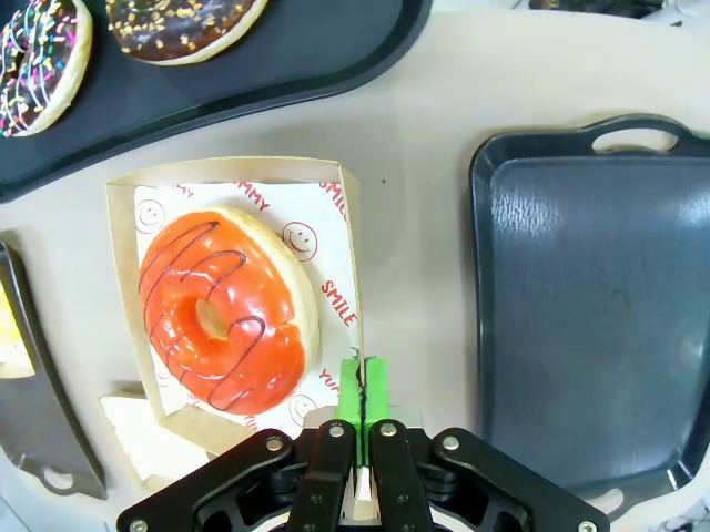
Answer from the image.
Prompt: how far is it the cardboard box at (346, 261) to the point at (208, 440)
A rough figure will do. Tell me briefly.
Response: The distance from the cardboard box at (346, 261) to the point at (208, 440) is 0.12 metres.

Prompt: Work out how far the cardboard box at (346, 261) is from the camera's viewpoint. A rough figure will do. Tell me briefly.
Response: The cardboard box at (346, 261) is at a depth of 0.15 metres.

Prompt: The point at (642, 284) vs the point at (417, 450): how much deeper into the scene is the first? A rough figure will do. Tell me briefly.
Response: The extra depth of the point at (642, 284) over the point at (417, 450) is 0.19 metres.

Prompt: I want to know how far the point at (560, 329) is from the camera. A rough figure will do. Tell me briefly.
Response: Relative to the camera, the point at (560, 329) sits at a depth of 0.30 metres.

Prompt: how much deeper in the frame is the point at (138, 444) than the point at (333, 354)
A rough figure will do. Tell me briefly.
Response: The depth of the point at (138, 444) exceeds that of the point at (333, 354) by 0.22 metres.

